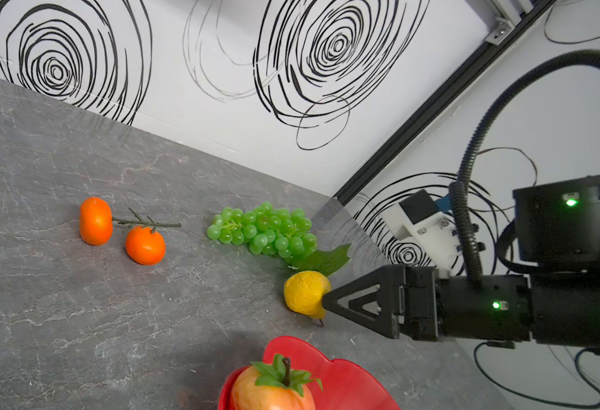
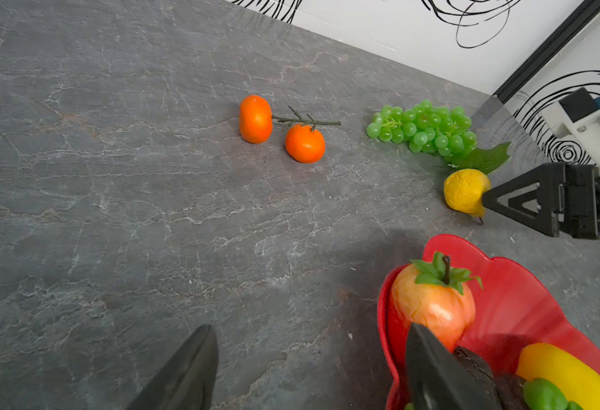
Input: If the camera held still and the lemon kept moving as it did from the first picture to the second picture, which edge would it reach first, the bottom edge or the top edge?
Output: the top edge
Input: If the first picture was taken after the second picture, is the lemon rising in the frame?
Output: no
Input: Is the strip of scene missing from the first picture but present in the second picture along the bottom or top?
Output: bottom
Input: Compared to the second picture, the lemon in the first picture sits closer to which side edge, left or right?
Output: left
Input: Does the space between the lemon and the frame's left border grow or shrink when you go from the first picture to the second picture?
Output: grow
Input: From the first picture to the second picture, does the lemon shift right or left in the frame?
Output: right
